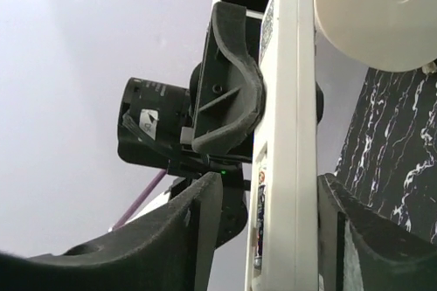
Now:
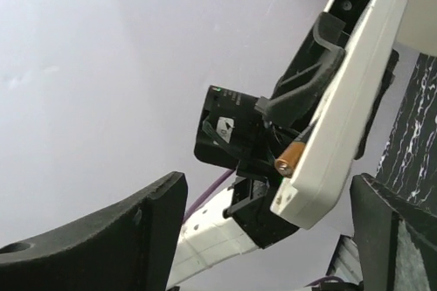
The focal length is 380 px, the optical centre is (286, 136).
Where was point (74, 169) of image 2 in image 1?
[2, 194]
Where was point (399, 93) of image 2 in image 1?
[350, 110]
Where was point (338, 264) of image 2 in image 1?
hidden
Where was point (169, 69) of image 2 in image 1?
[111, 85]
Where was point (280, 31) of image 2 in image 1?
hidden
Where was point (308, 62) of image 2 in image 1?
moved
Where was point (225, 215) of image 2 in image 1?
hidden
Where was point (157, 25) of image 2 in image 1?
[99, 39]
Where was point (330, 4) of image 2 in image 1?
moved
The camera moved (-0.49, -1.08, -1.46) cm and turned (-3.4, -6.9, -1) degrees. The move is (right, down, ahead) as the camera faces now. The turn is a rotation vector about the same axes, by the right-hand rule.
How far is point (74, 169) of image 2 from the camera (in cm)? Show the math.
Match in image 1: (2, 194)
Lens distortion: too large to triangulate
Estimated depth ≈ 71.0 cm
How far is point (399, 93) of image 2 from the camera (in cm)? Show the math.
Match in image 1: (350, 110)
Lens distortion: small
Without the rotation = (350, 110) rotated by (3.4, 6.9, 1) degrees = (399, 88)
Shift in y = 88 − 93 = -5 px, too small to triangulate
Estimated depth ≈ 80.8 cm
